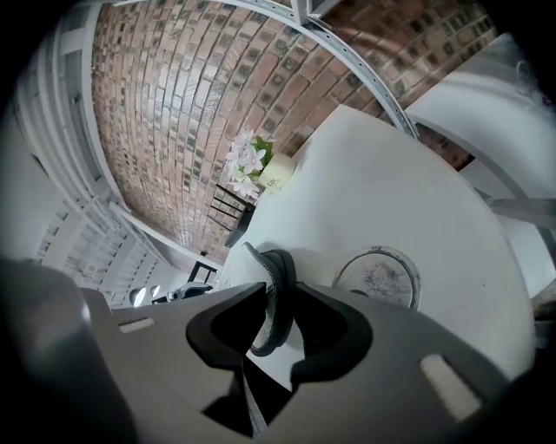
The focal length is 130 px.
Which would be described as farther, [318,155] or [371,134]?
[318,155]

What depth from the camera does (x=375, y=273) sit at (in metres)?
0.082

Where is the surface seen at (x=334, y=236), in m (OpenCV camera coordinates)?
(0.062, 0.023, 0.141)

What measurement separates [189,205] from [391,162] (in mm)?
1156

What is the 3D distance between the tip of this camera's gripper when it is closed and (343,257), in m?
0.071

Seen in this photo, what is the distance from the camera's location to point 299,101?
1.177 feet

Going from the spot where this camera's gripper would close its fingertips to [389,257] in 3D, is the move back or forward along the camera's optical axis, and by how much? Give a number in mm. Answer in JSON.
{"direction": "back", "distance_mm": 28}

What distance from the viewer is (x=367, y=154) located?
14.7 centimetres

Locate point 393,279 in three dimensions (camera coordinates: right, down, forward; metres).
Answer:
(0.078, 0.044, 0.068)

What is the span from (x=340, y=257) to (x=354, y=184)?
0.091m

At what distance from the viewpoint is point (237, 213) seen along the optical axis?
2.896 feet

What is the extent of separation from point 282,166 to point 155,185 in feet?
3.604

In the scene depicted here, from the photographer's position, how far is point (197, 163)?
626 mm

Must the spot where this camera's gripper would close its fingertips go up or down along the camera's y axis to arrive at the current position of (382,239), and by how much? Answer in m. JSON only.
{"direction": "up", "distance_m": 0.033}

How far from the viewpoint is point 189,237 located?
143.3cm

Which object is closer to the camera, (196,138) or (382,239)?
(382,239)

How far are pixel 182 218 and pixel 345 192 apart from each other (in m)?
1.419

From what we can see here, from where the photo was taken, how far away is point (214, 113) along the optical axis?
1.383 feet

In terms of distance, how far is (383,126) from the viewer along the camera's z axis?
0.449 feet

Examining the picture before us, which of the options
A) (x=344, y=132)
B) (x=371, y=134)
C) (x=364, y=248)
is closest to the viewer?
(x=364, y=248)

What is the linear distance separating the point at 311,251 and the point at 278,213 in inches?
7.09

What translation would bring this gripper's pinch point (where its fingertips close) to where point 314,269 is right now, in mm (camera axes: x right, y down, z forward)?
(47, 8, 34)

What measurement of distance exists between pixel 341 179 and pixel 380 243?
0.363 ft

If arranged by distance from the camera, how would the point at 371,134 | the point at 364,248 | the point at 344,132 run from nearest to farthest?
the point at 364,248 < the point at 371,134 < the point at 344,132

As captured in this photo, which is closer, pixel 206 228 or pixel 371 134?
pixel 371 134

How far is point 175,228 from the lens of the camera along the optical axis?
4.454 feet

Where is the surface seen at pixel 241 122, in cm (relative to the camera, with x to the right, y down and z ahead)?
(-14.1, -36.1, 44.5)
